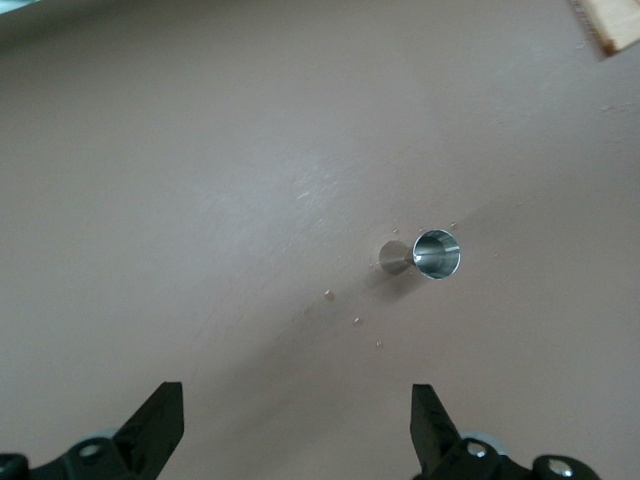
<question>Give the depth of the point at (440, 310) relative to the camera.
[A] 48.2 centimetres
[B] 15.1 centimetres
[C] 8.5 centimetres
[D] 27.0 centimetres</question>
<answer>A</answer>
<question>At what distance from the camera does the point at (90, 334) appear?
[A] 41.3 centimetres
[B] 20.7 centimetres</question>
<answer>A</answer>
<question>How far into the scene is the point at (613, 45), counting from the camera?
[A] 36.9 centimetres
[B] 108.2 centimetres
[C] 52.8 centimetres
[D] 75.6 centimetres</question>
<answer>C</answer>
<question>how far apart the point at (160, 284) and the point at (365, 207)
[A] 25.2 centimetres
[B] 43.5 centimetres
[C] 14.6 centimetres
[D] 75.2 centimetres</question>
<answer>A</answer>
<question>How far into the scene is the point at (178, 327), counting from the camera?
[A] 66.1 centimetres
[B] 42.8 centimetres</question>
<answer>B</answer>
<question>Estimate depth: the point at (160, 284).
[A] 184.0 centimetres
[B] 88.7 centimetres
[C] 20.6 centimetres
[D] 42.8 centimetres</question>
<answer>D</answer>
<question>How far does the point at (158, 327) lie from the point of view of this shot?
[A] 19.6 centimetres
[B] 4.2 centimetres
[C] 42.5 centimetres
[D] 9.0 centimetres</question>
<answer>C</answer>
